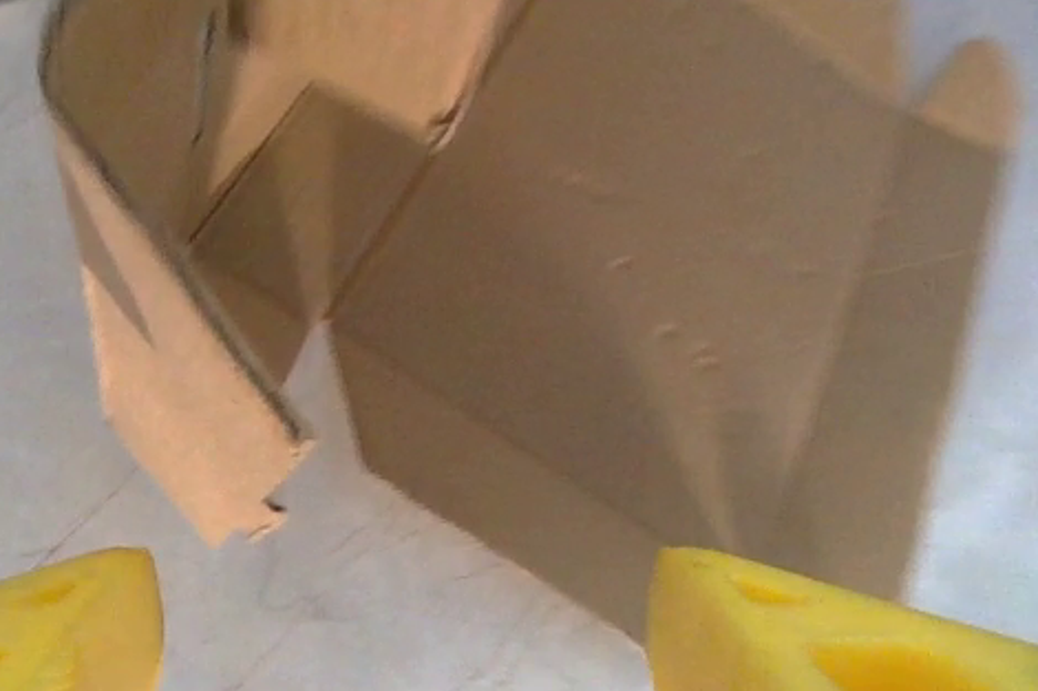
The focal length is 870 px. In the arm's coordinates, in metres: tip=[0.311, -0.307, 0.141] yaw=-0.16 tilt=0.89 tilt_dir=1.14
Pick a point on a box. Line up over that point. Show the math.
Box: at (619, 210)
Spot straight below the gripper: (242, 616)
Offset right in the picture ≈ 0.108 m
Offset up in the picture ≈ 0.116 m
Picture right, in the arm's axes = (cos(yaw), sin(yaw)) = (cos(-0.16), sin(-0.16)) = (0.987, -0.159)
Picture up, in the arm's axes = (-sin(yaw), cos(yaw)) = (0.159, 0.987)
Move = offset right × picture right + offset up × picture up = 0.108 × (0.987, -0.159) + 0.116 × (0.159, 0.987) = (0.125, 0.097) m
Goal = tip + move = (0.311, -0.307) + (0.125, 0.097) = (0.436, -0.210) m
Distance to move = √(0.125² + 0.097²) = 0.158 m
Already lined up (within 0.02 m)? 0.158 ≥ 0.02, so no
